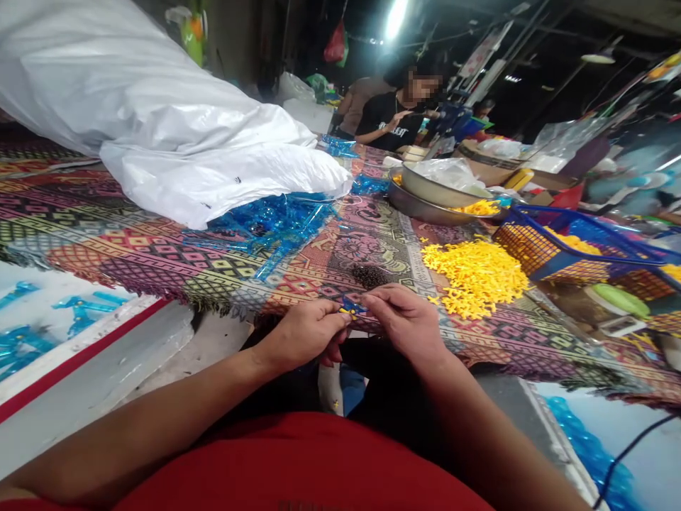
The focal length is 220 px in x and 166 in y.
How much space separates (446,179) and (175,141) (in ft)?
2.021

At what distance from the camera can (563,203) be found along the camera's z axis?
75.9 centimetres

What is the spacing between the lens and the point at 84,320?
454mm

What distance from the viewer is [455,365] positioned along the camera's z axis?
25.0cm

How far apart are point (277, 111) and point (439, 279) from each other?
61.2cm

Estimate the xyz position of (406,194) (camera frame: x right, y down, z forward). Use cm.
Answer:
(17.9, -22.4, 64.8)

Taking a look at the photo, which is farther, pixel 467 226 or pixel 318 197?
pixel 467 226

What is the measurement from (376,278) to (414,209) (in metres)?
0.373

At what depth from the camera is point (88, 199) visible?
363 mm

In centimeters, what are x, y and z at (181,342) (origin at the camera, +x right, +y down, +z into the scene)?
(-55.1, 40.0, 71.7)

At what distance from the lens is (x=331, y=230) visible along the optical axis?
518mm

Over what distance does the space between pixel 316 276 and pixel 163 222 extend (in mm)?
309

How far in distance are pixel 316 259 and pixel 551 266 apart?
0.528 meters

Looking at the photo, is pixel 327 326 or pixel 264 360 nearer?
pixel 264 360

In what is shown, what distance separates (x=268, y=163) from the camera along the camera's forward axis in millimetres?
417

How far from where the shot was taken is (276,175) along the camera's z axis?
441mm

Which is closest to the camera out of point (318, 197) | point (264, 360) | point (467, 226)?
point (264, 360)

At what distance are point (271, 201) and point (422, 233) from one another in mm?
410

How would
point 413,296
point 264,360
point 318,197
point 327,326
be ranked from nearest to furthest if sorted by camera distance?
point 264,360
point 327,326
point 413,296
point 318,197

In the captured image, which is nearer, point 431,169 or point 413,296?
point 413,296

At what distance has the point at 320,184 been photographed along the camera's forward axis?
1.615 ft

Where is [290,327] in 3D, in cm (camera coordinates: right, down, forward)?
(-5.1, 9.6, 22.0)

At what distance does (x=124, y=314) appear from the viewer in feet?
1.127
